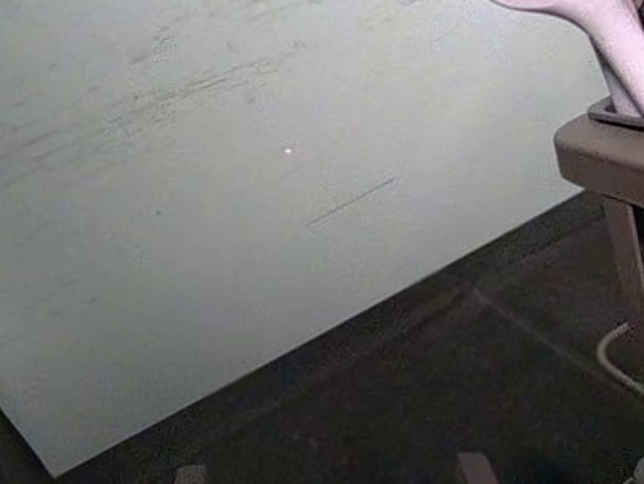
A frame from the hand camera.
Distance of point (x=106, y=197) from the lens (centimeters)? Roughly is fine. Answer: approximately 64 centimeters
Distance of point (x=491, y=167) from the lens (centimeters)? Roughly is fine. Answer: approximately 81 centimeters
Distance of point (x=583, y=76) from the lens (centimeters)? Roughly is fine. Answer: approximately 81 centimeters
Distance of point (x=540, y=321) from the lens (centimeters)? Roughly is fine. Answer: approximately 38 centimeters
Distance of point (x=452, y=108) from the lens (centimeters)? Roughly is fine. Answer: approximately 76 centimeters
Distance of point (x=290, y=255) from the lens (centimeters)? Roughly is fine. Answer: approximately 74 centimeters
